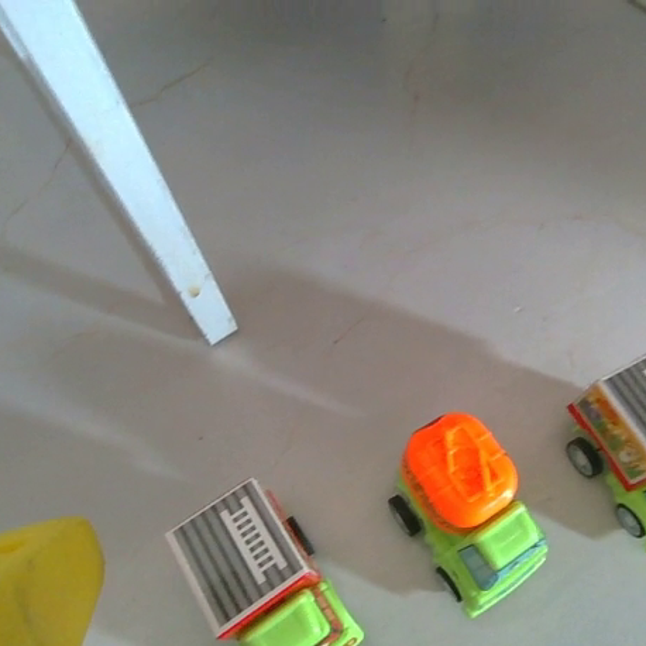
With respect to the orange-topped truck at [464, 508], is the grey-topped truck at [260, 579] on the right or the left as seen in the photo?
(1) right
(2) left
(2) left
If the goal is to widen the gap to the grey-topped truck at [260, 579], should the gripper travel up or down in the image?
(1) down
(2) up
(2) up
